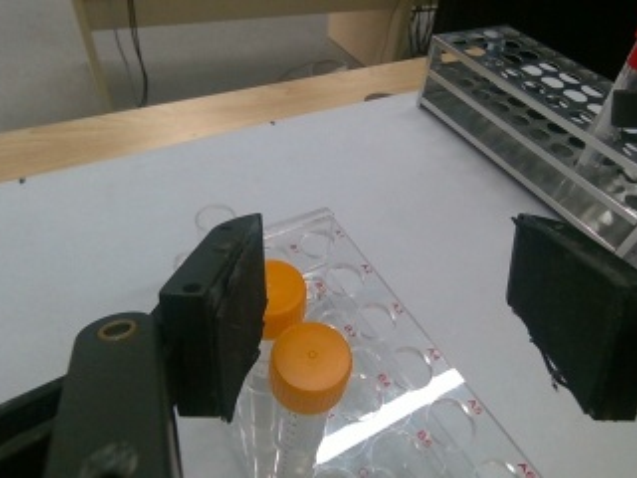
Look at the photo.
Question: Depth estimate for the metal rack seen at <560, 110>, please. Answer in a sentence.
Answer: The metal rack seen at <560, 110> lies at roughly 31.1 centimetres from the camera.

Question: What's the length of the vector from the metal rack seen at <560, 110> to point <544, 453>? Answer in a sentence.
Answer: The metal rack seen at <560, 110> and point <544, 453> are 23.8 centimetres apart.

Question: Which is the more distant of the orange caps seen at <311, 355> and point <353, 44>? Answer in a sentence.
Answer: For the orange caps seen at <311, 355> versus point <353, 44>, the deeper object is point <353, 44>.

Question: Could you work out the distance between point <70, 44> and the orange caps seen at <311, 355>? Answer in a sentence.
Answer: The segment joining point <70, 44> and the orange caps seen at <311, 355> has a length of 235.3 centimetres.

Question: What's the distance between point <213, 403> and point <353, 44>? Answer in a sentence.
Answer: A string stretched from point <213, 403> to point <353, 44> would measure 223.8 centimetres.

